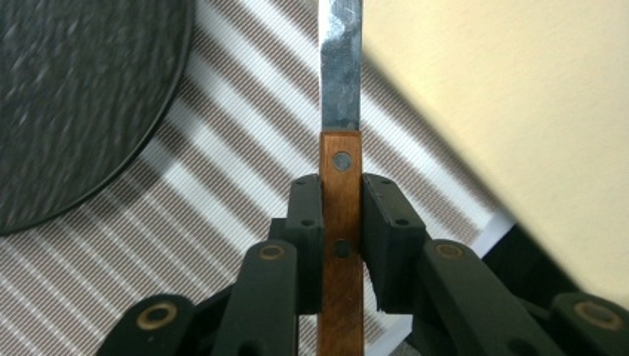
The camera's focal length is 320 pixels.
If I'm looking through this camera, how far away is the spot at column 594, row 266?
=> about 167 millimetres
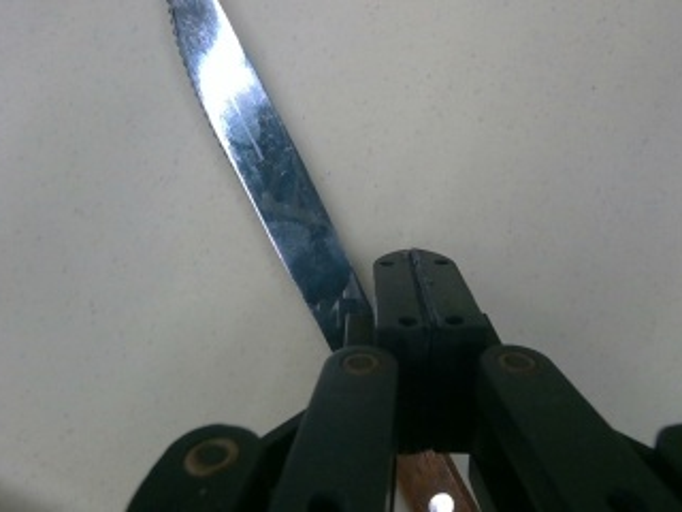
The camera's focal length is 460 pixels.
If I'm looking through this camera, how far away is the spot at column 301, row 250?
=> about 126 millimetres
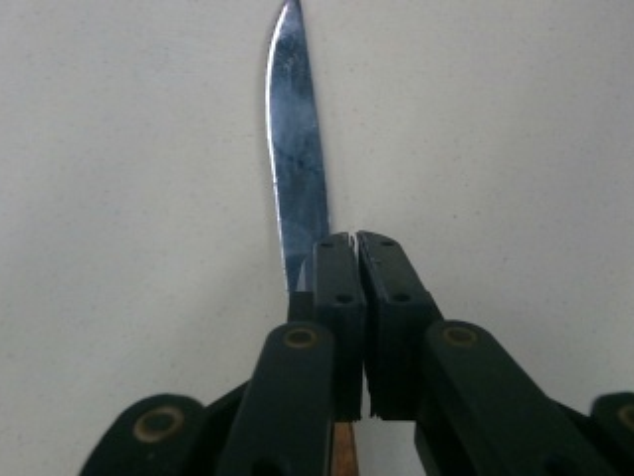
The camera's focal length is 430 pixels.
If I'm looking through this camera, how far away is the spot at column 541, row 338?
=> about 138 millimetres
